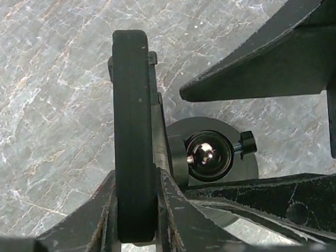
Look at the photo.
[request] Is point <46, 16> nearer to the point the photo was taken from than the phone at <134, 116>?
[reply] No.
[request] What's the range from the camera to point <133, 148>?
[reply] I'd estimate 10.9 centimetres.
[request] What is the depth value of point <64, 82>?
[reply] Estimated at 38.0 centimetres.
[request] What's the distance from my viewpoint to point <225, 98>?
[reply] Close to 20.0 centimetres.
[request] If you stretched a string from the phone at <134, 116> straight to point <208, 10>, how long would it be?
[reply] Estimated: 30.7 centimetres.
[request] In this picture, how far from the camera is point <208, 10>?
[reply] I'd say 38.7 centimetres.
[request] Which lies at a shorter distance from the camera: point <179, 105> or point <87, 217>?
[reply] Point <87, 217>, I think.
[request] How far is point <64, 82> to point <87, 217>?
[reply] 31.1 centimetres
